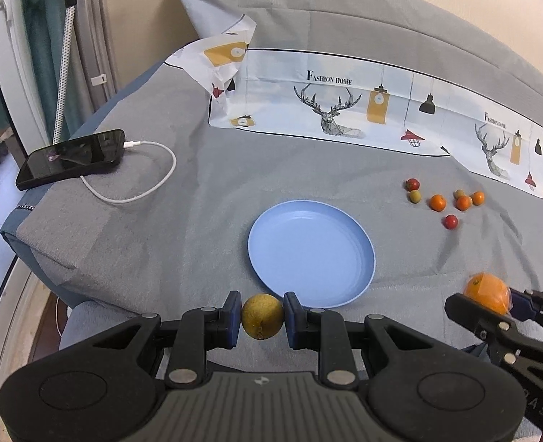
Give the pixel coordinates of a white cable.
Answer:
(174,162)

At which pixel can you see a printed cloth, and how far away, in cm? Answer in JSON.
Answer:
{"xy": [344, 99], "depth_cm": 68.7}

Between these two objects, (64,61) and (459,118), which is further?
(459,118)

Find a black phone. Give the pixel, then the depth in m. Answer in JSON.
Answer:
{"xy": [72, 159], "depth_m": 0.260}

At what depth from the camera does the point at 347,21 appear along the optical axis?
545mm

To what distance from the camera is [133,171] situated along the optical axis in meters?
0.295

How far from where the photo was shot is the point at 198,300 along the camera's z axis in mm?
344

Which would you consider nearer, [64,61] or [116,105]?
[116,105]

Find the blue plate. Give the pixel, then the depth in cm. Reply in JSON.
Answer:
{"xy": [310, 222], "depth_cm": 44.3}

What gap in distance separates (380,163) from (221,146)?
0.368 meters

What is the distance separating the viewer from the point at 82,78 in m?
0.599

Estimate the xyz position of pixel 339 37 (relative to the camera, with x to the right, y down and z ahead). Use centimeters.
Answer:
(18.2, -48.5, 57.8)

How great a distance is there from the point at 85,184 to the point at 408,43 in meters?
0.802

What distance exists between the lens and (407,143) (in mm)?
657

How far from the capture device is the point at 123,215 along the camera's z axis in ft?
0.885

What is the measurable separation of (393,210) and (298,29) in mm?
510

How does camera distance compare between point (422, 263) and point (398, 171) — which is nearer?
point (422, 263)

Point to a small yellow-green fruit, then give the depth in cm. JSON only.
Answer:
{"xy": [261, 317], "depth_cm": 12.5}

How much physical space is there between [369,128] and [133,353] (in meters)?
0.758

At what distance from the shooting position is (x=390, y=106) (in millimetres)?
681

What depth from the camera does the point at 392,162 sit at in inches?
23.62

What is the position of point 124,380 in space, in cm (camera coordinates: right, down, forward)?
(-3.6, 3.9, 5.0)
